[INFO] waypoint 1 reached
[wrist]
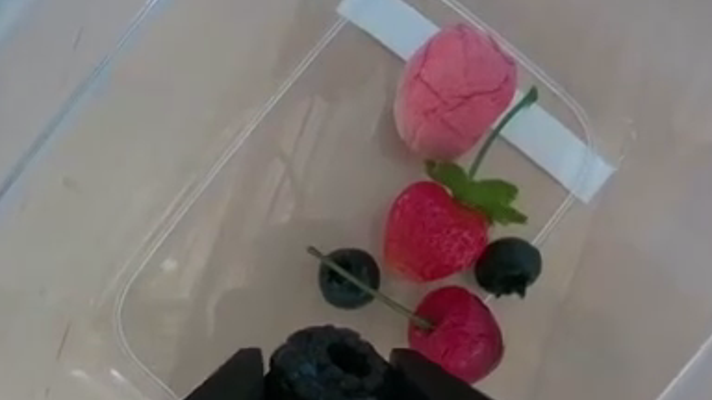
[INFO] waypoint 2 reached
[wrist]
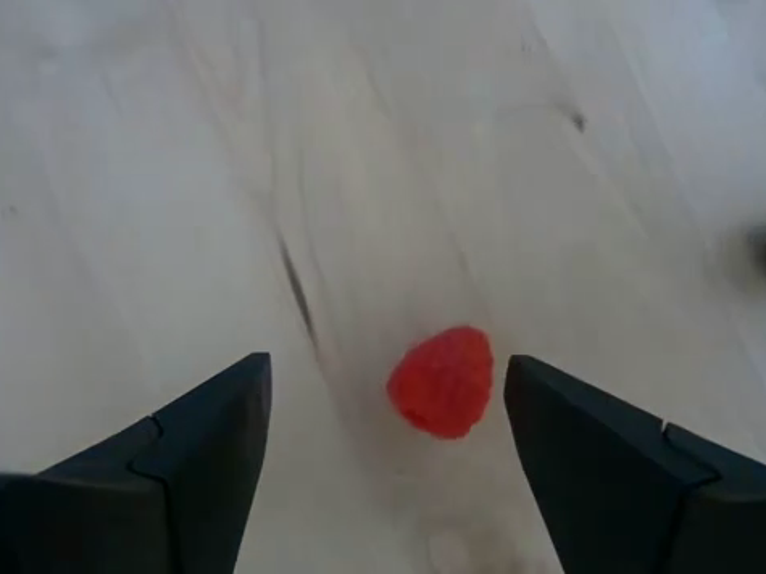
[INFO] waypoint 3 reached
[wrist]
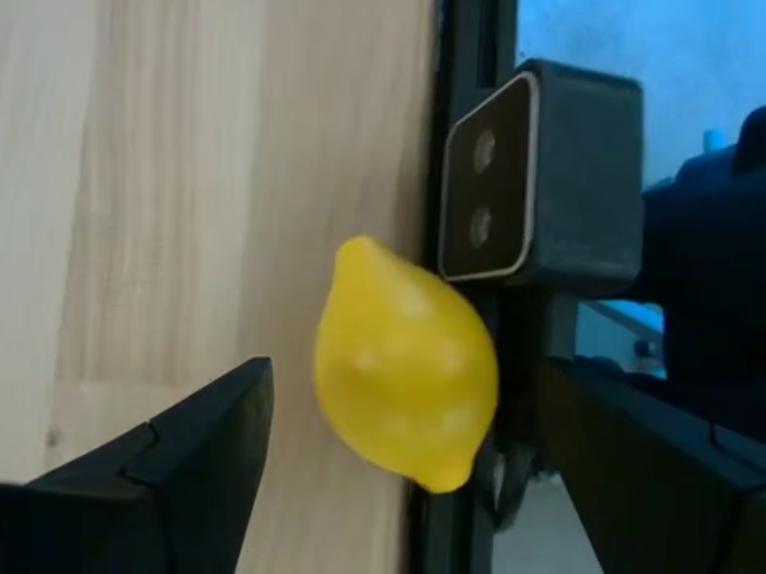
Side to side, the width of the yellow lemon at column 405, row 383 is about 1.8 inches.
